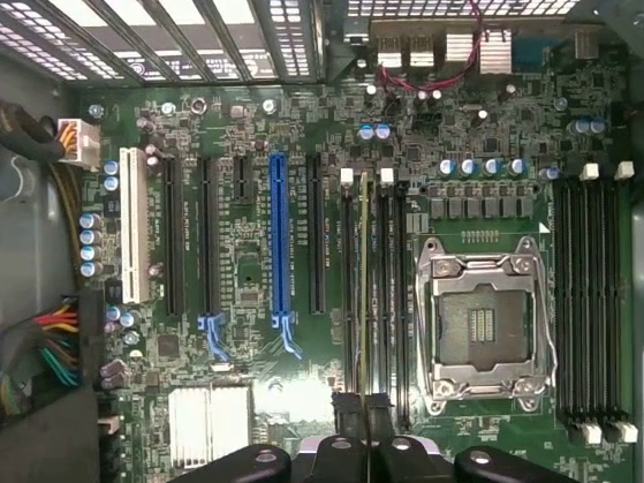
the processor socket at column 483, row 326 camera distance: 261 millimeters
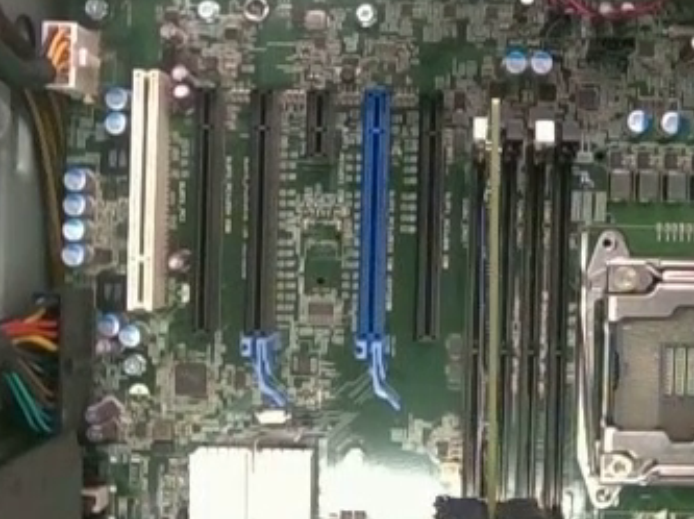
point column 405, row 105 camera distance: 302 millimeters
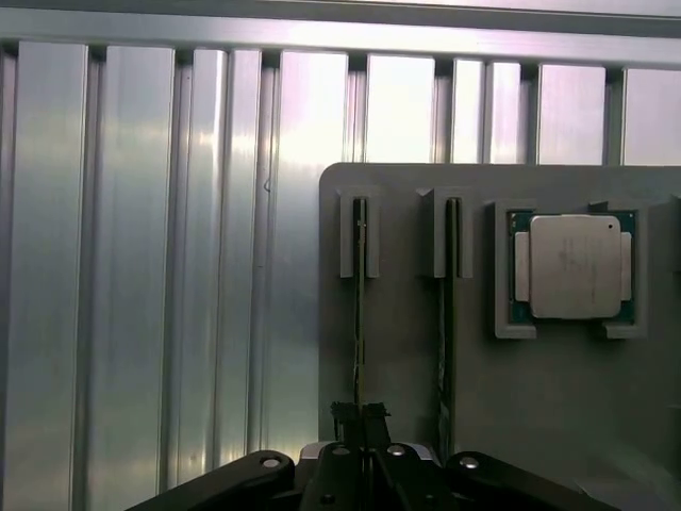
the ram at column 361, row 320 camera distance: 164 millimeters
